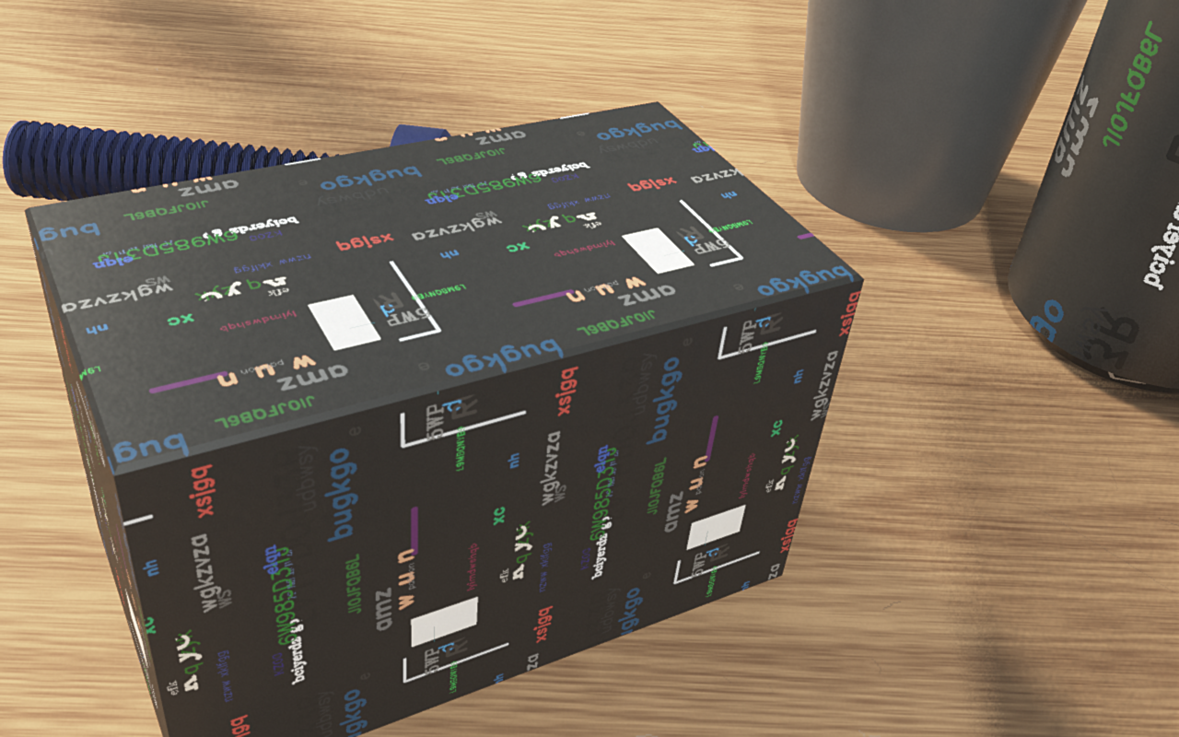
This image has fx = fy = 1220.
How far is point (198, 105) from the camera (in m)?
0.38
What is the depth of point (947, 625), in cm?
24.1
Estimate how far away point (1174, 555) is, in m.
0.26
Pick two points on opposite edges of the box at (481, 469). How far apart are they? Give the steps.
Actual size ≈ 9.8 cm
Endpoints: (426, 140), (516, 675)
Apparent size = sqrt((516 - 426)^2 + (675 - 140)^2) = 543 px
